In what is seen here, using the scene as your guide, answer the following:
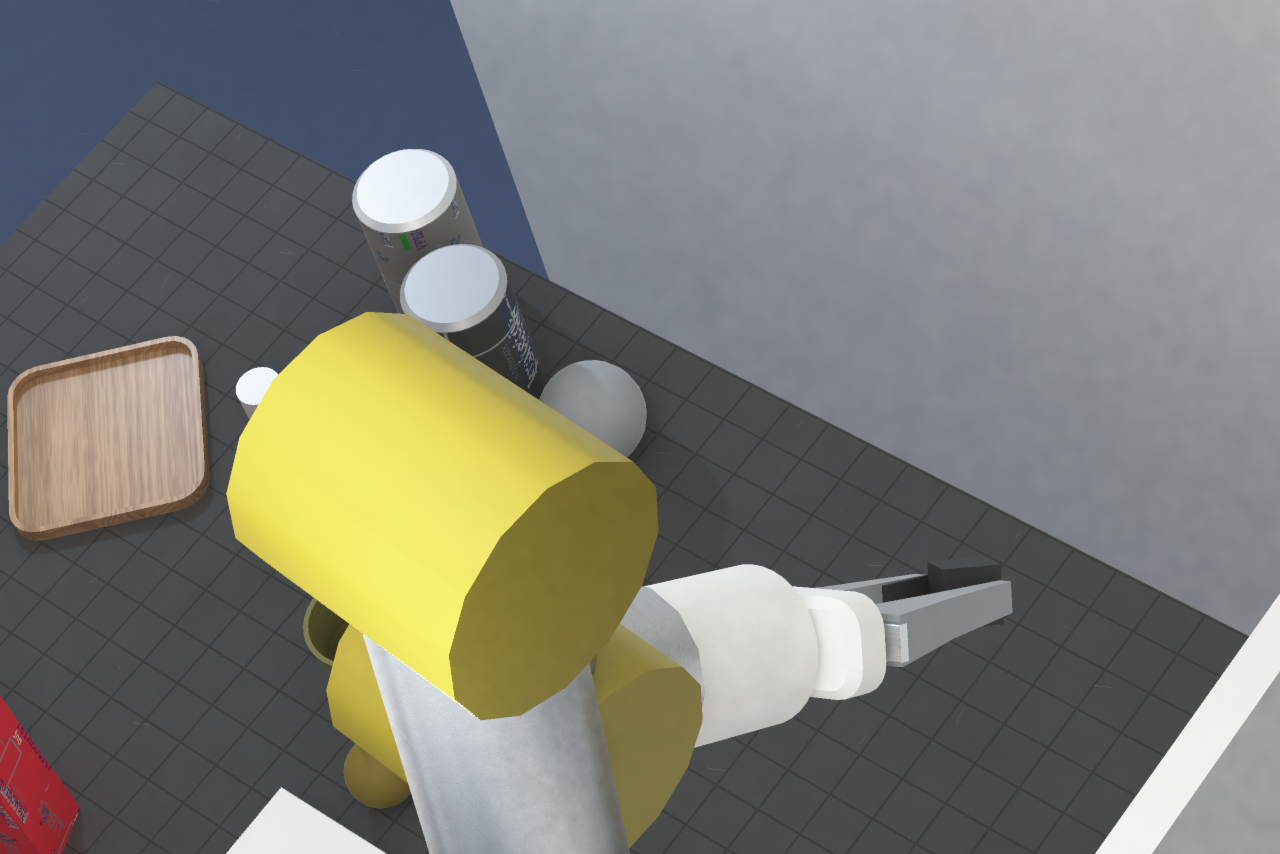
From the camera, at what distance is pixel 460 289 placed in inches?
73.26

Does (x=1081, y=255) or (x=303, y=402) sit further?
(x=1081, y=255)

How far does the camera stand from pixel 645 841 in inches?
69.52

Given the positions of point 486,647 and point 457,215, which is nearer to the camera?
point 486,647

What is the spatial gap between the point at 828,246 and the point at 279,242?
46.9cm

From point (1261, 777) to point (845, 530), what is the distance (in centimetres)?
49.6

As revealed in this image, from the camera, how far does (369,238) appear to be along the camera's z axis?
1924 millimetres

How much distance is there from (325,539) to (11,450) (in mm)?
978

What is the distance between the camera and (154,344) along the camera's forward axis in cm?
202.9

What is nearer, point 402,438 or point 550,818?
point 402,438

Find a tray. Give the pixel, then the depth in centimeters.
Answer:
(107, 438), 200.1 centimeters

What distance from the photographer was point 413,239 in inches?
75.05

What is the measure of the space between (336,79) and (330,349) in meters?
2.370

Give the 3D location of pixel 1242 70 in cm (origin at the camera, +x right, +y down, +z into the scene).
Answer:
(35.5, -21.0, 184.3)

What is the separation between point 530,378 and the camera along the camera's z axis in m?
1.920

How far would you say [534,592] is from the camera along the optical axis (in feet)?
3.491

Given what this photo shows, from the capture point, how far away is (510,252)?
323.5 cm

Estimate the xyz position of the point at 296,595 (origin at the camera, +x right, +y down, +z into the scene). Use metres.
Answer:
(-0.210, 0.103, 1.908)
